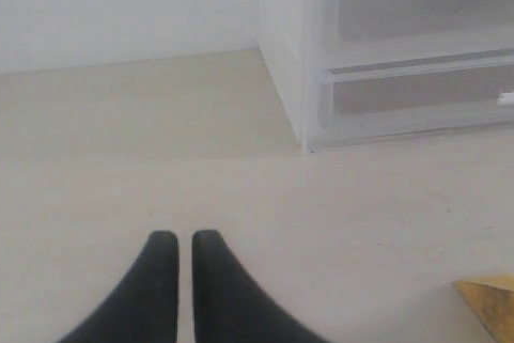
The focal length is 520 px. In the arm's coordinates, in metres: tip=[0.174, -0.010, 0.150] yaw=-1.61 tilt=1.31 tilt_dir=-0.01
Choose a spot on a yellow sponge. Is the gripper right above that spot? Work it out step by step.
Yellow sponge: pixel (501, 314)
Going straight down, the gripper lands: below the picture
Offset right in the picture ≈ 0.158 m
Offset up in the picture ≈ 0.103 m
Picture right, in the arm's axes = (cos(yaw), sin(yaw)) = (cos(-1.61), sin(-1.61)) = (-0.039, -0.999)
Picture up, in the arm's axes = (-sin(yaw), cos(yaw)) = (0.999, -0.039)
Move = offset right · picture right + offset up · picture up = 0.158 · (-0.039, -0.999) + 0.103 · (0.999, -0.039) = (0.097, -0.162) m
Goal = tip + move = (0.174, -0.010) + (0.097, -0.162) = (0.271, -0.172) m
Distance to move = √(0.097² + (-0.162)²) = 0.189 m
Lined up (within 0.02 m)? 0.189 ≥ 0.02, so no
